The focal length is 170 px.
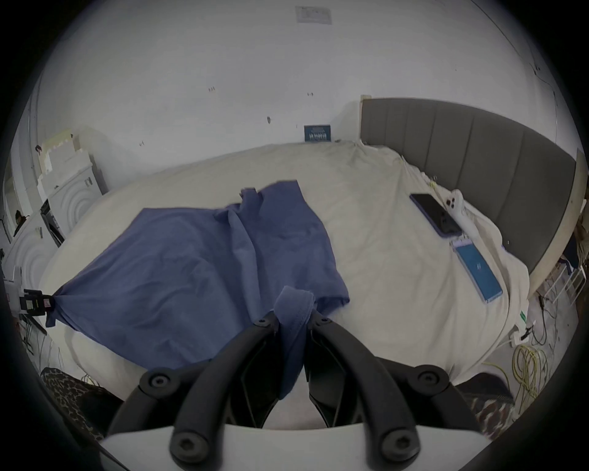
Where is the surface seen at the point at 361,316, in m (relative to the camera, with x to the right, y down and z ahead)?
(0.086, 0.104, 0.198)

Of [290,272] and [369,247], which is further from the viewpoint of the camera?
[369,247]

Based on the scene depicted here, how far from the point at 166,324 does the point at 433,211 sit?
0.578m

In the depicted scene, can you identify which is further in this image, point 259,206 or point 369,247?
point 259,206

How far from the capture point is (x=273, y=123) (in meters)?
0.963

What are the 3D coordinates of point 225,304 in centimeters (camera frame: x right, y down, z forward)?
(-9.6, 9.5, 21.7)

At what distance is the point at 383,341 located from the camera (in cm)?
16.9

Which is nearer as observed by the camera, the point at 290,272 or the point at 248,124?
the point at 290,272

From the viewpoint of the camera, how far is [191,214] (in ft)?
1.256

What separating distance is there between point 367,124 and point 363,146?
0.222 meters

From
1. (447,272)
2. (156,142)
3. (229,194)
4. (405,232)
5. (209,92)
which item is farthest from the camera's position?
(156,142)

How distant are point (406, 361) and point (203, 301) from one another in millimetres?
282

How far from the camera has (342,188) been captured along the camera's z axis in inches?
17.24

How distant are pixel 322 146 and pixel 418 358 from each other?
3.219ft

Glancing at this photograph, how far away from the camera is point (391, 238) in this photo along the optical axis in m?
0.294

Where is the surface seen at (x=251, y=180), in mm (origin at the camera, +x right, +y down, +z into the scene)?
(-140, -179, 529)

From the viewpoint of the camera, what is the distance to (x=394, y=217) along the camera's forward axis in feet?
1.115

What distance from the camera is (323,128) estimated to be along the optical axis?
1.008 metres

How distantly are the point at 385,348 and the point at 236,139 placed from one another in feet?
4.042

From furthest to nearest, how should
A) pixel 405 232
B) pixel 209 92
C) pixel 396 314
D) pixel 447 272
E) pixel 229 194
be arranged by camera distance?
pixel 209 92
pixel 229 194
pixel 405 232
pixel 447 272
pixel 396 314

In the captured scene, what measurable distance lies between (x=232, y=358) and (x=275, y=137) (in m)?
1.195

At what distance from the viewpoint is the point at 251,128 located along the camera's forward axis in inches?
37.85

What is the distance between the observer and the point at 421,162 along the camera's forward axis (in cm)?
48.3
